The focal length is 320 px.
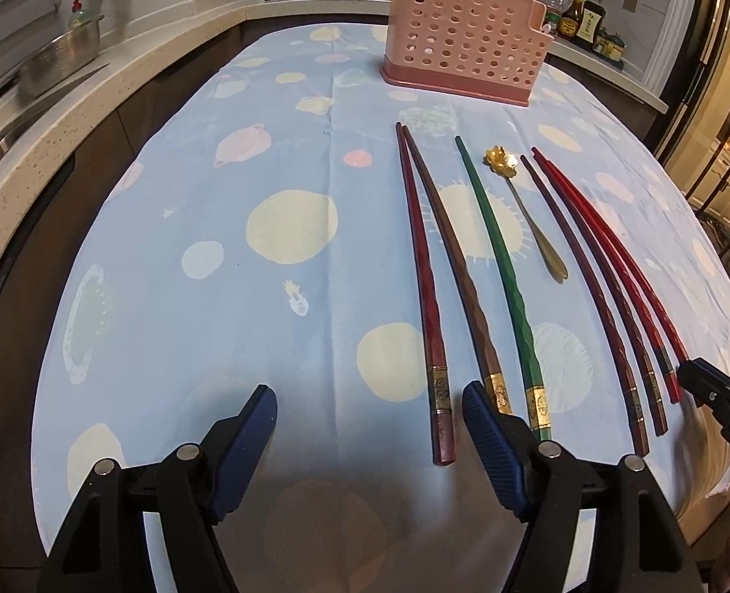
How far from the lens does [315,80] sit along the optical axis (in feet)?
0.92

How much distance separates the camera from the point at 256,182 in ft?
0.60

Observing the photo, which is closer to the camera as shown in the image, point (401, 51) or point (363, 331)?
point (363, 331)

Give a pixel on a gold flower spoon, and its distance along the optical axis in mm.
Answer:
[525, 214], 189 mm

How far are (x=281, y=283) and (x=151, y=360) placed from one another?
0.07 metres

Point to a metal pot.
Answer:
[60,61]

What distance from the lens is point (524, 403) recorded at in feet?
0.40

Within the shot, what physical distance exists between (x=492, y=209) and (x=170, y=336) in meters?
0.20

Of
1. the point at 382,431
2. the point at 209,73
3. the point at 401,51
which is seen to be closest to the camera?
the point at 382,431

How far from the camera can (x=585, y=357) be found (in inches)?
5.37

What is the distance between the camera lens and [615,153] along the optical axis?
0.28m

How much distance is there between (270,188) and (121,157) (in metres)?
0.30

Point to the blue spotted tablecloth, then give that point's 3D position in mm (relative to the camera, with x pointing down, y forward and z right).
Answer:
[289,287], at (-4, 146, -35)

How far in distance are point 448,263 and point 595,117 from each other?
46.4cm

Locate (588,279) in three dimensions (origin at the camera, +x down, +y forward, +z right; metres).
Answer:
(-0.011, 0.163, 0.139)

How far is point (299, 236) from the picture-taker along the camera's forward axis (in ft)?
0.53

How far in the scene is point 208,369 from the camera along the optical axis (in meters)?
0.12

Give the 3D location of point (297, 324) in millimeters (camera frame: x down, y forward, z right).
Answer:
(12, 136, -29)

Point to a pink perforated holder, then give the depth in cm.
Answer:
(463, 43), 24.1 cm

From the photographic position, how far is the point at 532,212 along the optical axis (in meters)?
0.19

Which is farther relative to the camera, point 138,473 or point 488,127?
point 488,127
